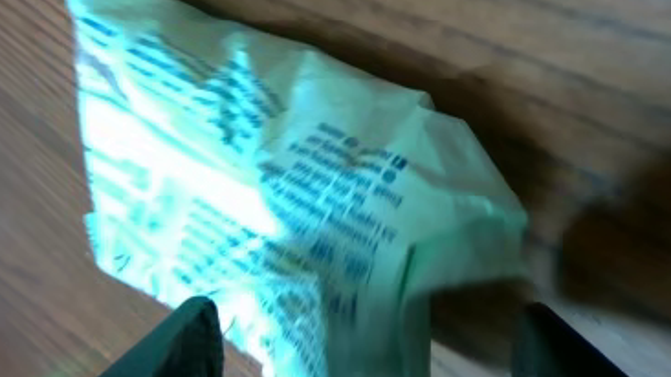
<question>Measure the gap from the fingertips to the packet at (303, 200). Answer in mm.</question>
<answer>25mm</answer>
